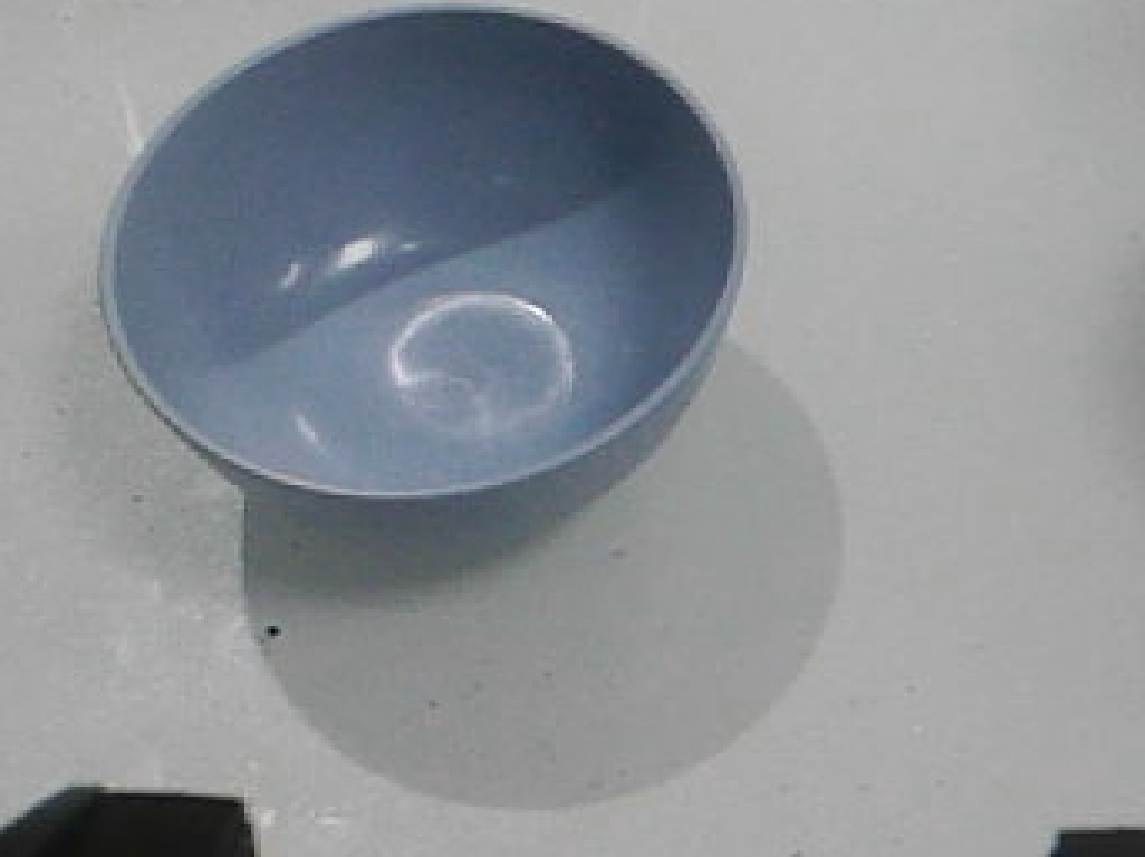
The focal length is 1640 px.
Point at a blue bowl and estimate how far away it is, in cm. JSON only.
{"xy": [430, 252], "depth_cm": 40.8}
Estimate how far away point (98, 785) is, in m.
0.34
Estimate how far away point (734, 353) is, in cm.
39.8
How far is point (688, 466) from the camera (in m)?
0.38
